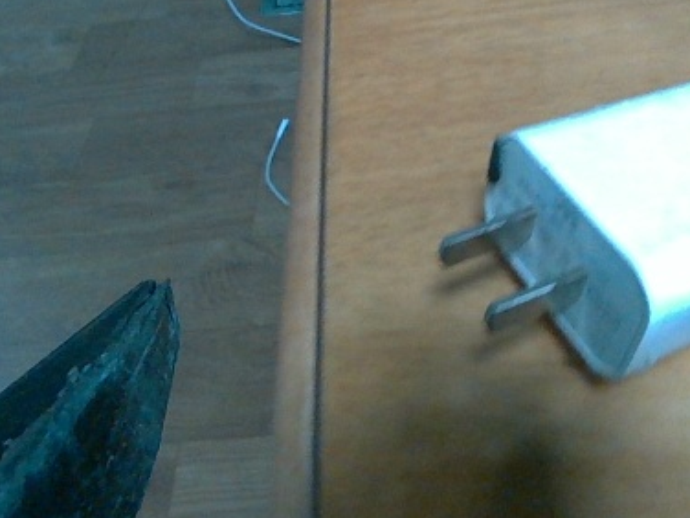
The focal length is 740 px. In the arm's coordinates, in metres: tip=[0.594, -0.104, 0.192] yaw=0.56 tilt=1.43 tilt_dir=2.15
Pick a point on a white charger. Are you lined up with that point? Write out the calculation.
White charger: pixel (689, 221)
Spot straight below the gripper: (461, 405)
Error right in the picture ≈ 0.034 m
Error up in the picture ≈ 0.008 m
Picture right, in the arm's axes = (cos(yaw), sin(yaw)) = (cos(0.56), sin(0.56)) = (0.847, 0.531)
Picture up, in the arm's axes = (-sin(yaw), cos(yaw)) = (-0.531, 0.847)
Move = error right × picture right + error up × picture up = 0.034 × (0.847, 0.531) + 0.008 × (-0.531, 0.847) = (0.025, 0.025) m
Target = tip + move = (0.594, -0.104) + (0.025, 0.025) = (0.619, -0.079) m
Distance to move = √(0.025² + 0.025²) = 0.035 m
Lined up (within 0.02 m)? 0.035 ≥ 0.02, so no
